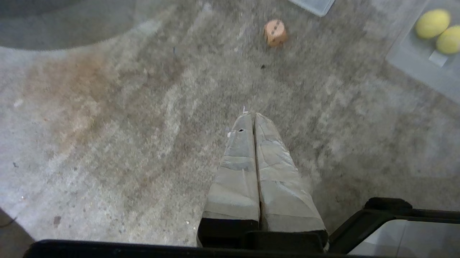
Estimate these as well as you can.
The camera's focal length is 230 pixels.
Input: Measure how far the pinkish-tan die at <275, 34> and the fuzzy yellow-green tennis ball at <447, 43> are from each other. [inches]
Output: It comes to 17.4 inches.
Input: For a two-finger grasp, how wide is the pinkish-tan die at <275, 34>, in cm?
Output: Close to 5.5 centimeters.
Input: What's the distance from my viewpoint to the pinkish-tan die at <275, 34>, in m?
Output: It's roughly 0.600 meters from the lens.
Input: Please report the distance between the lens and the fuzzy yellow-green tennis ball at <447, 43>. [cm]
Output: The camera is 59.0 centimeters from the fuzzy yellow-green tennis ball at <447, 43>.
